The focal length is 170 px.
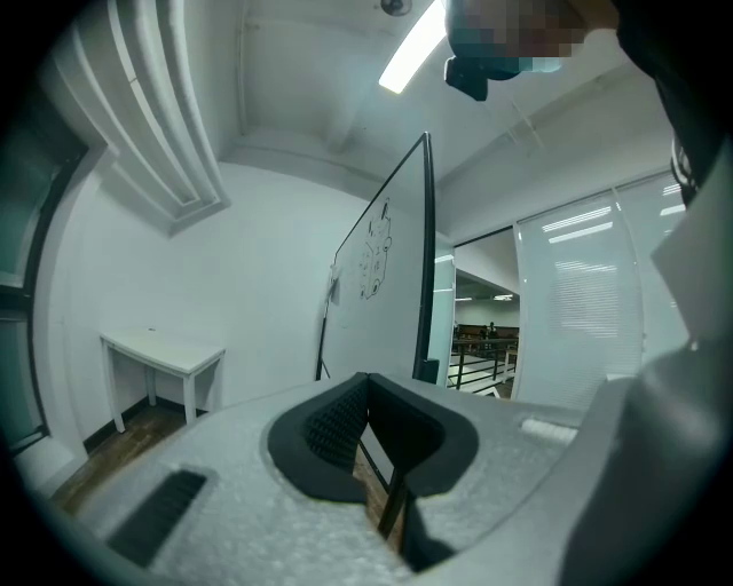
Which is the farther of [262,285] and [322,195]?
[322,195]

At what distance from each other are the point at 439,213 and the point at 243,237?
273.3 centimetres

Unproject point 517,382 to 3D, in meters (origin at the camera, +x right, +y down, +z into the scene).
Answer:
(1.404, 0.867, 1.200)

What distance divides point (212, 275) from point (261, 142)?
1.668 m

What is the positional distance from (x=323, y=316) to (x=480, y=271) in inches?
100.36

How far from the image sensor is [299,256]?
1487 mm

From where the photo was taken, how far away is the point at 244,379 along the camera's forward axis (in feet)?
3.950

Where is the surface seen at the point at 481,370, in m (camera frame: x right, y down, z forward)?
(2.246, 1.569, 2.852)

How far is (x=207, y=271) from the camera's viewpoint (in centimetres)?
116.7

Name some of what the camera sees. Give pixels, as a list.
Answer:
- whiteboard (384,292)

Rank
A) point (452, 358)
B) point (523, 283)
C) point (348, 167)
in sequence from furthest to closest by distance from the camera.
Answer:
point (452, 358) > point (348, 167) > point (523, 283)

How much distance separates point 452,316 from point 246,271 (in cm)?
235.8

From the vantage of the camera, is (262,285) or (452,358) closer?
(262,285)

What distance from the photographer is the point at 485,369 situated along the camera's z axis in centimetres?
289.2

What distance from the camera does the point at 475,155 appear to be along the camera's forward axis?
70.34 inches

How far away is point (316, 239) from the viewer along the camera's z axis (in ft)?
5.129

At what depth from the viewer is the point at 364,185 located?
1950 millimetres

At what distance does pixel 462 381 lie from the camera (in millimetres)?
2676
